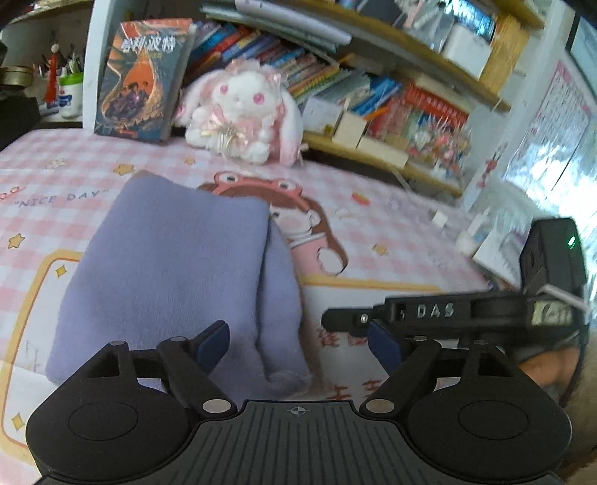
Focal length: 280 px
The distance from the camera to pixel x=130, y=171 exceeds that to pixel x=109, y=202 by 5.7 cm.
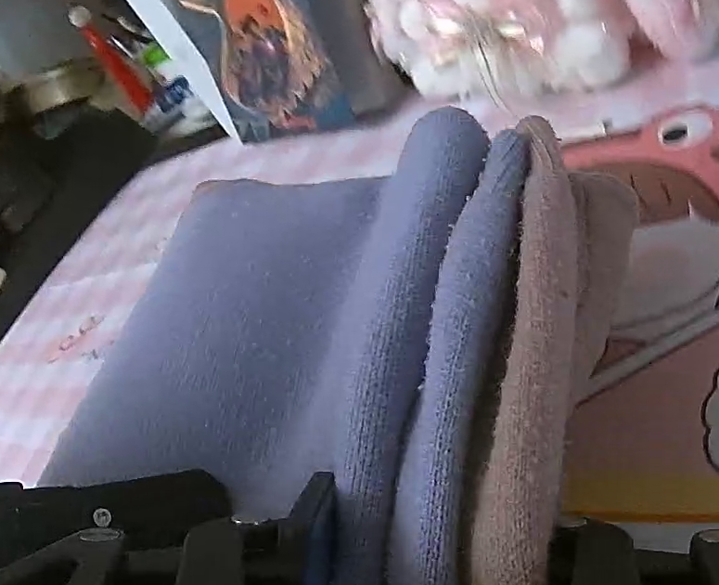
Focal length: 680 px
The distance from the camera to pixel x=51, y=193 exceeds that to pixel x=106, y=564 by 63.0 cm.
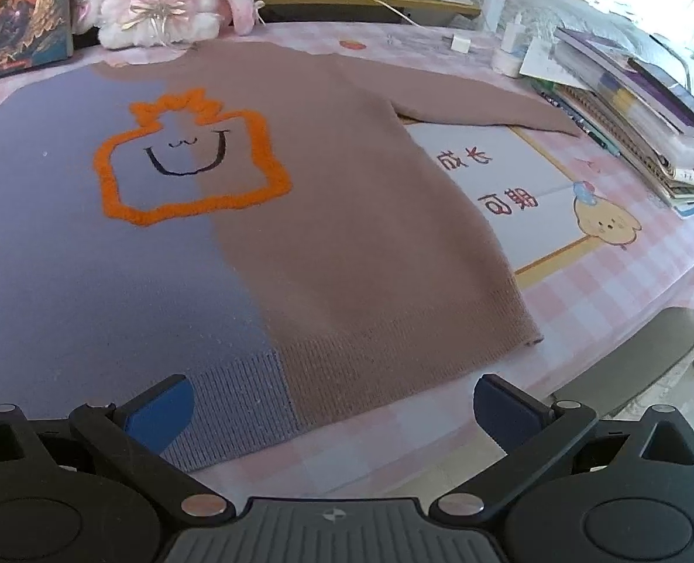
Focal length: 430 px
The distance from the camera to pixel x=667, y=202 exceeds that to pixel x=278, y=397 by 22.4 cm.
